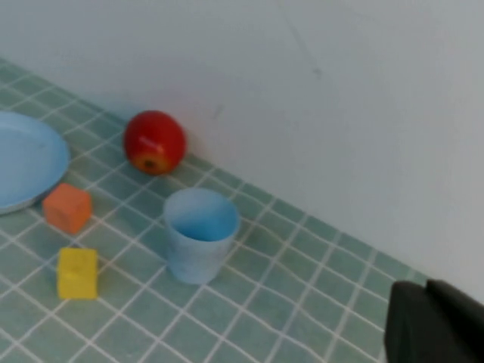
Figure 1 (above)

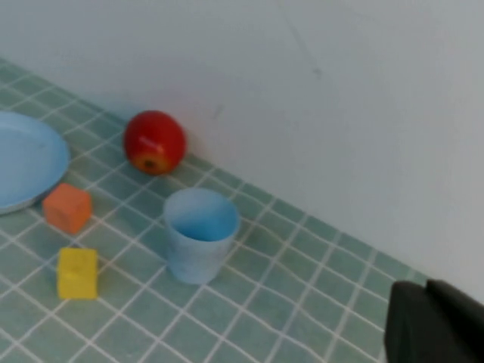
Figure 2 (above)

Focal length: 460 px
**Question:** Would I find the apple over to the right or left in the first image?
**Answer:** left

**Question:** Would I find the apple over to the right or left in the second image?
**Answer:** left

